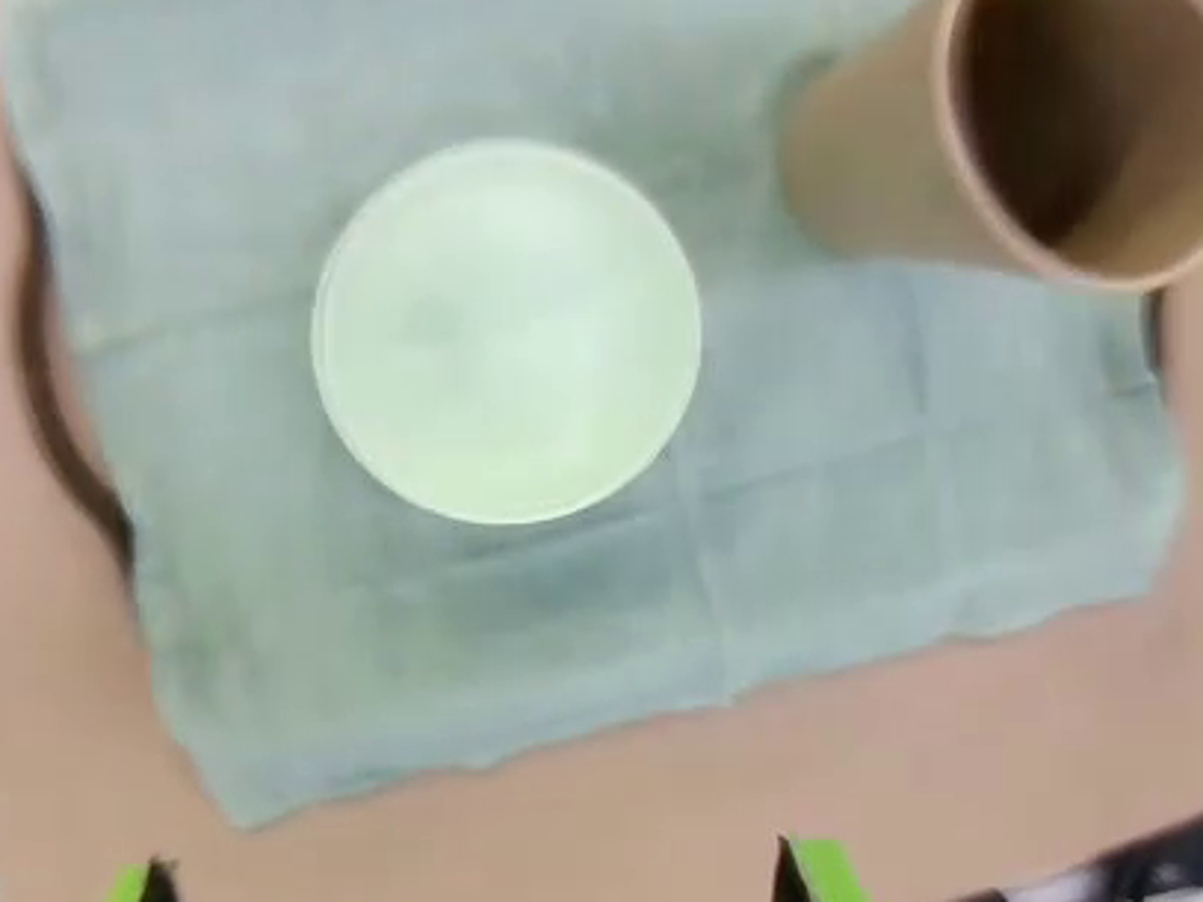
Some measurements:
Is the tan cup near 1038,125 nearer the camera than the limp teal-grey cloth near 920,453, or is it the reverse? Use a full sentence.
Depth-wise, of the tan cup near 1038,125 and the limp teal-grey cloth near 920,453, the nearer is the tan cup.
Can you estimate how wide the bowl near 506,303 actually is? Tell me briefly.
Edge to edge, the bowl near 506,303 spans 121 mm.
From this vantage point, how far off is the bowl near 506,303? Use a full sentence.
The bowl near 506,303 lies at roughly 335 mm from the camera.
